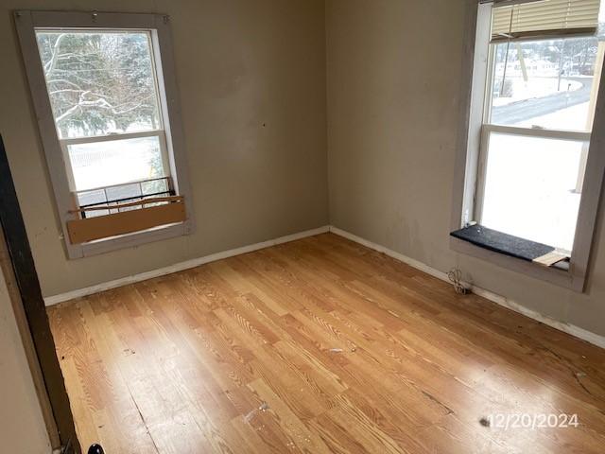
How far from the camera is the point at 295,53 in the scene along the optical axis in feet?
12.5

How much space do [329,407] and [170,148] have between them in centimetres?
231

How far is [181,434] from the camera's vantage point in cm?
198

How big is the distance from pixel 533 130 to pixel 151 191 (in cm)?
275

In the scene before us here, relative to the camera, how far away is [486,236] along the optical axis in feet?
9.58

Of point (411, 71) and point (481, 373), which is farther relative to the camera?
point (411, 71)

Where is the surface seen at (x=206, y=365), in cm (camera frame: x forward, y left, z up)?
(245, 54, -78)

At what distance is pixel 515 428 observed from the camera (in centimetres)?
192

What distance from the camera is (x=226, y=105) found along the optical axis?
3.58 m

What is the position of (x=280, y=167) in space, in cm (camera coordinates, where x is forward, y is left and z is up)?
(402, 20, 55)

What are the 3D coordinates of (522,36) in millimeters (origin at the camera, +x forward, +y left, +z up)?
(2537, -1280, 1109)

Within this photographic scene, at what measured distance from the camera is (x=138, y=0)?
3.04 metres

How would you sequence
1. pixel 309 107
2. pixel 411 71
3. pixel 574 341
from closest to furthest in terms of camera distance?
1. pixel 574 341
2. pixel 411 71
3. pixel 309 107

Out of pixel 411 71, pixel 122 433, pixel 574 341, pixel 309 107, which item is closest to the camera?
pixel 122 433

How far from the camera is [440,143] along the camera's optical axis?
3131mm

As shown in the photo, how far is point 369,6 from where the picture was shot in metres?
3.42

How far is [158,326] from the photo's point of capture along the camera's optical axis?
9.37 feet

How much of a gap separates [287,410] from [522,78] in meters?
2.33

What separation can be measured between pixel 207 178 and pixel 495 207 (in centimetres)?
224

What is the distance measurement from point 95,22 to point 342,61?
1964 mm

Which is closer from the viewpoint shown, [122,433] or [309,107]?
[122,433]

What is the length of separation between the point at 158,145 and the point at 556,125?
109 inches

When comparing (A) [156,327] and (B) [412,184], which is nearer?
(A) [156,327]
